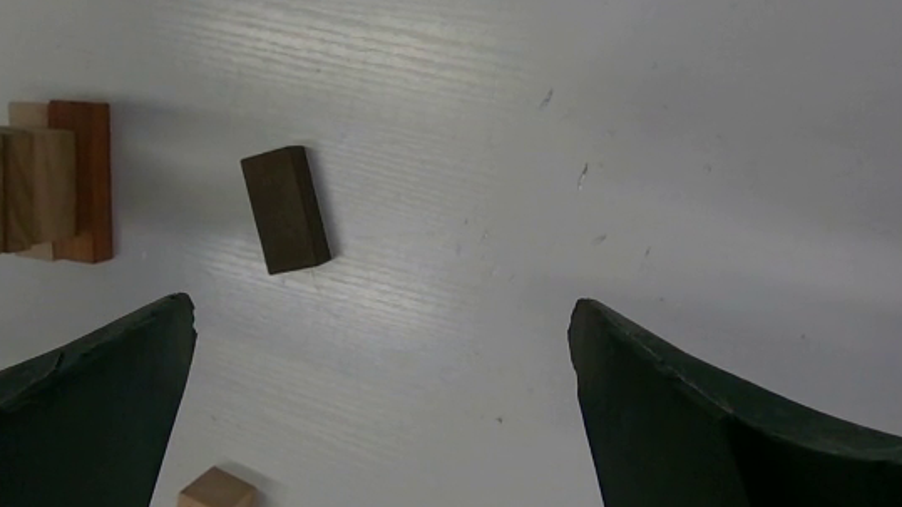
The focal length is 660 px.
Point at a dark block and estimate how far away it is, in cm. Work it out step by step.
Location: (280, 186)
Edge pixels: (271, 151), (301, 268)
Size in the image = √((301 − 271)² + (268 − 151)²) = 121 px
True size ≈ 5.9 cm
Depth = focal length × true size ÷ size in the image = 660 × 5.9 ÷ 121 = 32.2 cm
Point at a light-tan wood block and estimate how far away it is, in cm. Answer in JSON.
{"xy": [216, 504], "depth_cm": 34.9}
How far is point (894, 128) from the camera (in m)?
0.247
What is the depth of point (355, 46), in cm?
31.3
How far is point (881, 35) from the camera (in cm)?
24.4
